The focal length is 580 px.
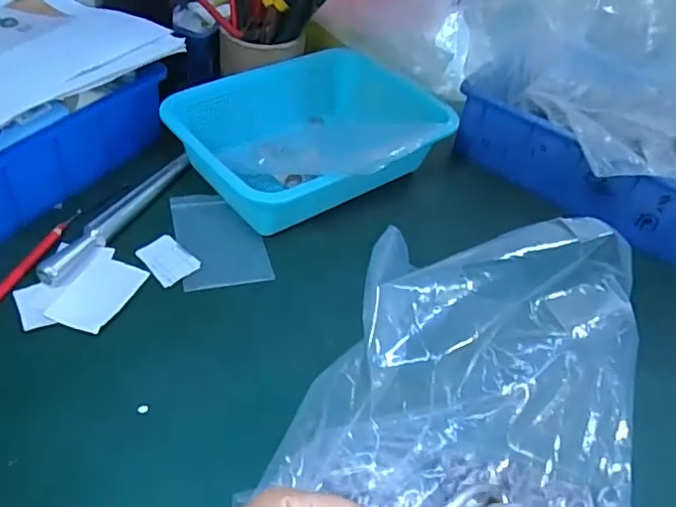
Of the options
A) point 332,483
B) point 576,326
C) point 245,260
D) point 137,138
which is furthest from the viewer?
point 137,138

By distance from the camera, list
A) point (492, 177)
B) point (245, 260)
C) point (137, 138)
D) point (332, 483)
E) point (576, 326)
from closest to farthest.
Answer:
1. point (332, 483)
2. point (576, 326)
3. point (245, 260)
4. point (137, 138)
5. point (492, 177)

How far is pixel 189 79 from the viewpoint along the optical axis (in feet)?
2.285

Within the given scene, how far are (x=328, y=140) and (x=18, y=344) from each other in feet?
1.231

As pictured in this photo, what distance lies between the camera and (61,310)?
44.8 cm

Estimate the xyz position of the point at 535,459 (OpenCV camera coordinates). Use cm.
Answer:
(12.3, 13.0, 37.5)

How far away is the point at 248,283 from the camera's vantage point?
1.654 feet

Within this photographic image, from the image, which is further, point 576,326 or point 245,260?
point 245,260

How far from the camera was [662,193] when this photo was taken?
56.4 cm

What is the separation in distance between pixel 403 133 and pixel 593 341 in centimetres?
29.9

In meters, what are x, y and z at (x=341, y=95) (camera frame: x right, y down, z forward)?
(0.003, -0.186, 0.687)

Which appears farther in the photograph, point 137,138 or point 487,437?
point 137,138

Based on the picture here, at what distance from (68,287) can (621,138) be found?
0.523 meters

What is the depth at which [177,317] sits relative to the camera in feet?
1.544

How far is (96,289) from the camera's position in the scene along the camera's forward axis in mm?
472

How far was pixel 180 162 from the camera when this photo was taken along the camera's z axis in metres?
0.591

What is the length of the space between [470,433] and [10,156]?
16.35 inches

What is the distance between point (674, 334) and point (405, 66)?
1.268 feet

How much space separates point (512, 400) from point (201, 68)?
1.761 feet

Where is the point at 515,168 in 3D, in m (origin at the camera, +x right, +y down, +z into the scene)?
(0.194, -0.094, 0.655)

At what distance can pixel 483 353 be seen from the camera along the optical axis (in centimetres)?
37.4

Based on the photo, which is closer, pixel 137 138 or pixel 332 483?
pixel 332 483

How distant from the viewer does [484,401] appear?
0.369m
